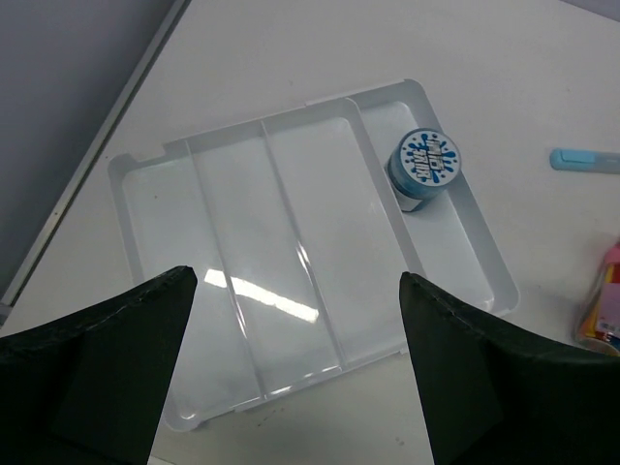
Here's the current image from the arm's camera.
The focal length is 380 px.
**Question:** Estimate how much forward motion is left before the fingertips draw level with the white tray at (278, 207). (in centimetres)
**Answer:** 19.9 cm

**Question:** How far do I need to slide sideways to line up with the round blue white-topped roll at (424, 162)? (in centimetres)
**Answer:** 11.3 cm right

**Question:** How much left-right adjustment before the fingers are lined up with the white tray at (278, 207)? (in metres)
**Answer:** 0.029 m left

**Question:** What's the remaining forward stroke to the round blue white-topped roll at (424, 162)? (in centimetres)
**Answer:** 20.1 cm

